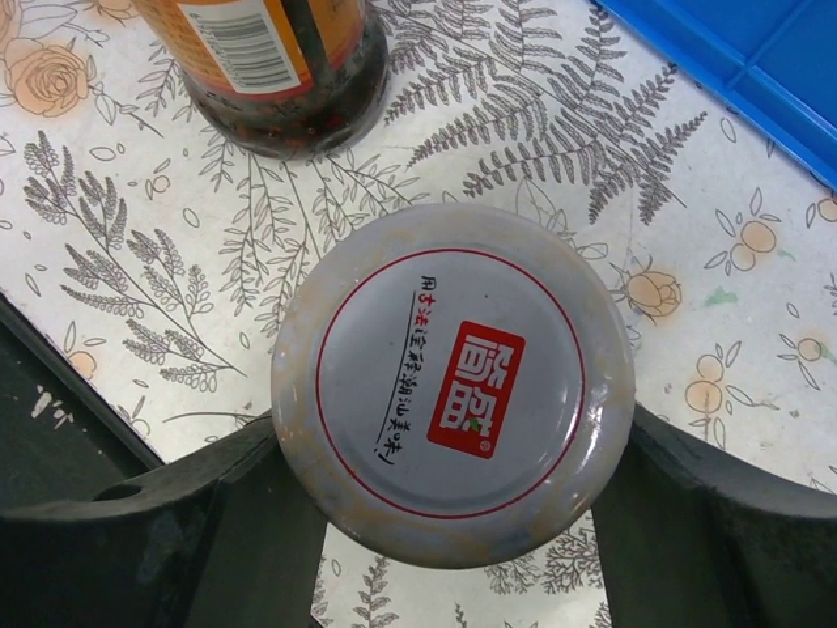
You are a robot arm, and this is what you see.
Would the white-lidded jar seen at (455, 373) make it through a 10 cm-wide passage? yes
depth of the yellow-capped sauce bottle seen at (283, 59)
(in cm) 14.2 cm
